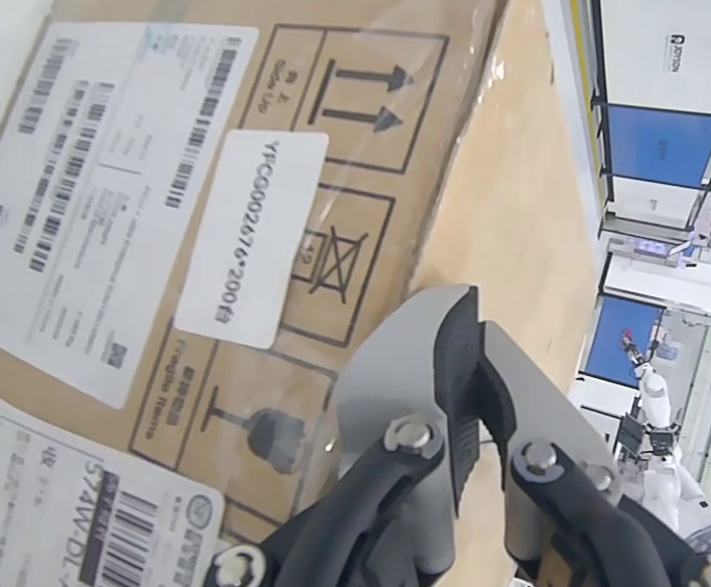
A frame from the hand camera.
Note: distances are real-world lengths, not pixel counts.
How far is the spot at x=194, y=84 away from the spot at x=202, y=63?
0.6 cm

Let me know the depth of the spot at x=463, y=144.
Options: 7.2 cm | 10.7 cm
10.7 cm

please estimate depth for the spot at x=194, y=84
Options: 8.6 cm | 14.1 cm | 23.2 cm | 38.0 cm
14.1 cm

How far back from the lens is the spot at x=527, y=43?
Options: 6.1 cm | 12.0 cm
12.0 cm

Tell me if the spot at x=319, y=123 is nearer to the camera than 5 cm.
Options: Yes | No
No

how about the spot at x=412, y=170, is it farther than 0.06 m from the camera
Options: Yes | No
Yes

